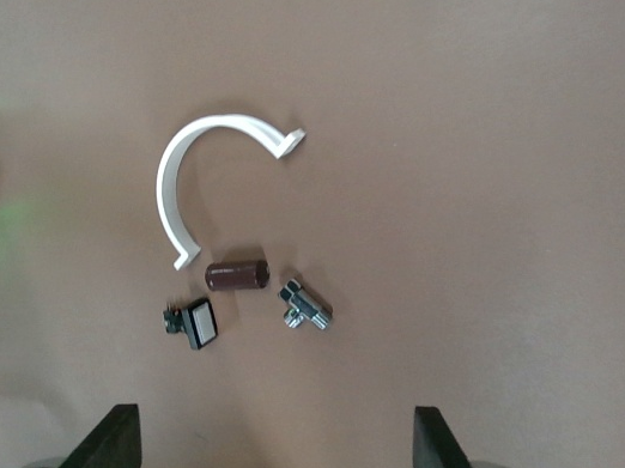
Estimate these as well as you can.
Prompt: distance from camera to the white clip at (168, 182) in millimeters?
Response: 481 millimetres.

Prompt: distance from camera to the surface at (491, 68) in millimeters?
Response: 366 millimetres.

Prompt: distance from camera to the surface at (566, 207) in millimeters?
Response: 372 millimetres.

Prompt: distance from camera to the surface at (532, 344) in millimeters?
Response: 410 millimetres.

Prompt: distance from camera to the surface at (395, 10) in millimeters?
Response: 378 millimetres.

